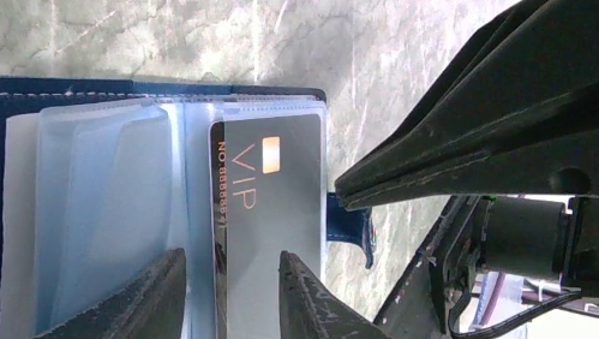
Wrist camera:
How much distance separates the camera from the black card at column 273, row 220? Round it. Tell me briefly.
6 in from the camera.
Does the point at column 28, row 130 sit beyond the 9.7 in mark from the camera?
No
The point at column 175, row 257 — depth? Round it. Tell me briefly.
I'd estimate 5 in.
